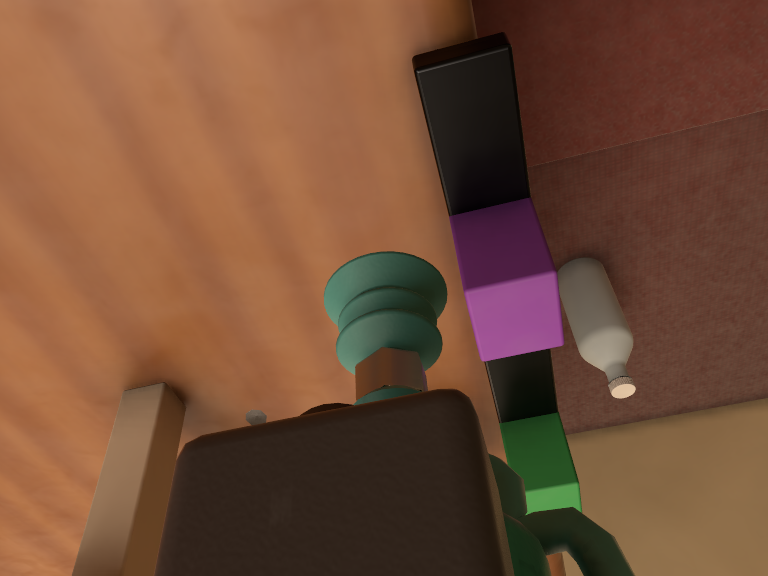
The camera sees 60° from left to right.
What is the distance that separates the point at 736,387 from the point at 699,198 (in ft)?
2.196

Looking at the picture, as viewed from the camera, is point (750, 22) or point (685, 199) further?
point (685, 199)

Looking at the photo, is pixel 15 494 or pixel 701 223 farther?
pixel 701 223

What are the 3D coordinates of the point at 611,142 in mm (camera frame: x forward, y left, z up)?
(1151, -390, 249)

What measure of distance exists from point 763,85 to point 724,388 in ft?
2.858

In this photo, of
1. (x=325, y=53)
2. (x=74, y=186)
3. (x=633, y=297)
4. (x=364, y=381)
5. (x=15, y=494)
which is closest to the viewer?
(x=364, y=381)

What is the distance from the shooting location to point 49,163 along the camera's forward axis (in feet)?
1.006

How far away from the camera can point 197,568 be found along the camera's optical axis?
5.9cm

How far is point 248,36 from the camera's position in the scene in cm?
27.0

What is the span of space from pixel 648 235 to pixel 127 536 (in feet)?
3.913

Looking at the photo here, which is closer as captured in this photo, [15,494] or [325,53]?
[325,53]

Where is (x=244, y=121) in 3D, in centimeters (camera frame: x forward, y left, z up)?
(29.7, 6.2, 7.4)

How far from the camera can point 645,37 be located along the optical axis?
1.023 meters

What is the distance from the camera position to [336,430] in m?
0.066

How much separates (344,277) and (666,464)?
1761 millimetres

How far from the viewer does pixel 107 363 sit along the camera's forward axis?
0.406m

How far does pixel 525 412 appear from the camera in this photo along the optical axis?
17.33 inches

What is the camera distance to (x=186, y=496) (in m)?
0.065

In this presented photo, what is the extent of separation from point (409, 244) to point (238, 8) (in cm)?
14.3

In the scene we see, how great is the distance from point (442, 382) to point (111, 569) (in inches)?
8.51

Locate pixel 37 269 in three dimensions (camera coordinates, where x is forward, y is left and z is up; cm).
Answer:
(35.1, 18.1, 1.0)

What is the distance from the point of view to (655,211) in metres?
1.277

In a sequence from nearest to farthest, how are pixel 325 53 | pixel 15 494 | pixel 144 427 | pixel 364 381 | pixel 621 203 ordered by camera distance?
pixel 364 381 → pixel 325 53 → pixel 144 427 → pixel 15 494 → pixel 621 203
